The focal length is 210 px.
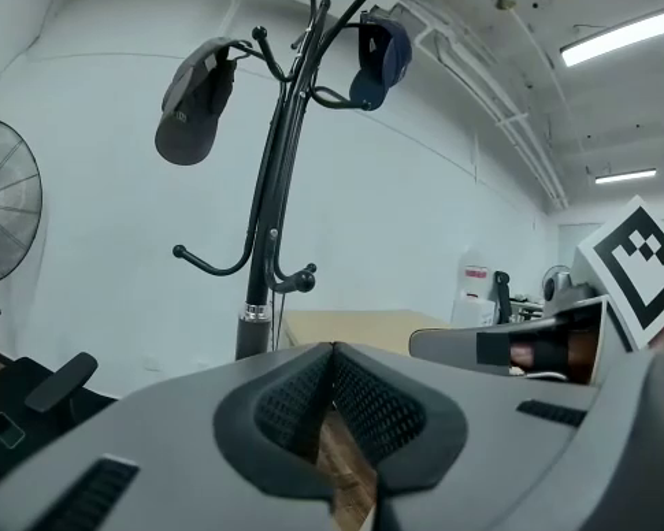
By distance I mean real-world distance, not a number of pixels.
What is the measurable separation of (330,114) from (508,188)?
2761 millimetres

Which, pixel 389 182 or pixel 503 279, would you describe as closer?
pixel 389 182

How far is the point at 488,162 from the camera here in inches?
80.42

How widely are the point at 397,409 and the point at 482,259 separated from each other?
2549 millimetres

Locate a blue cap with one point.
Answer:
(382, 52)

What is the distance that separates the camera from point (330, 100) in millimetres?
314

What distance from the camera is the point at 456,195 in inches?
69.65

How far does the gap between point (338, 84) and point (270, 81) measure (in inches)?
20.40

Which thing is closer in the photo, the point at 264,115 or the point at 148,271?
the point at 148,271

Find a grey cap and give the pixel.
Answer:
(195, 104)

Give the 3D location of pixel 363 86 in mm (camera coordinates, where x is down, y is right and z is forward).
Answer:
(-409, 73, 373)

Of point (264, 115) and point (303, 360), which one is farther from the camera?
point (264, 115)

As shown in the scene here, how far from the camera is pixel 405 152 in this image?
1.49 m

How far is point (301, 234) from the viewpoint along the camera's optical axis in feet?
3.92

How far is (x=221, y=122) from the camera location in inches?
36.82

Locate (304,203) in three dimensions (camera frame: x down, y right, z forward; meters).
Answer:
(-0.369, -0.163, 1.184)

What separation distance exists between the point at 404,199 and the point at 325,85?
104.3 centimetres

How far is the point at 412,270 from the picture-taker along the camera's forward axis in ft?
5.14

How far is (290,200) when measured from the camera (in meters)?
1.15
